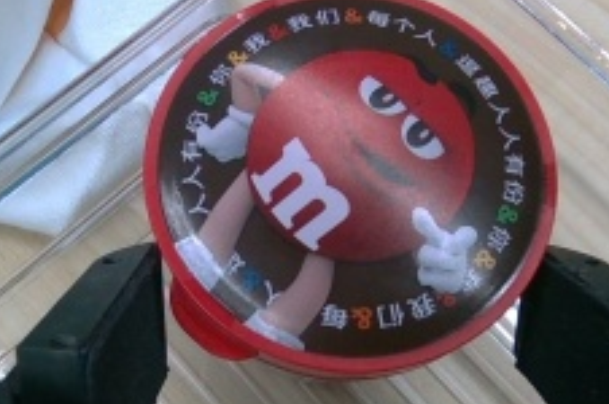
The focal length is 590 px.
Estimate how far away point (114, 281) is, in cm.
8.4
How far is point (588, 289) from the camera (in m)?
0.080
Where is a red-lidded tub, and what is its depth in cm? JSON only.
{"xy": [348, 176], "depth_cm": 7.1}
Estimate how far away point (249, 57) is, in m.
0.075
